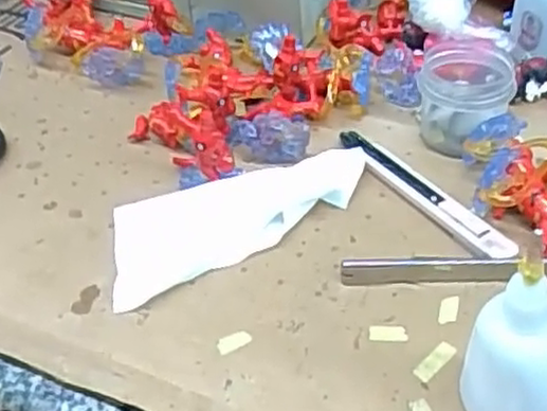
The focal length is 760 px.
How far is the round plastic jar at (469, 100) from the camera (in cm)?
43.5
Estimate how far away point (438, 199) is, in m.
0.393
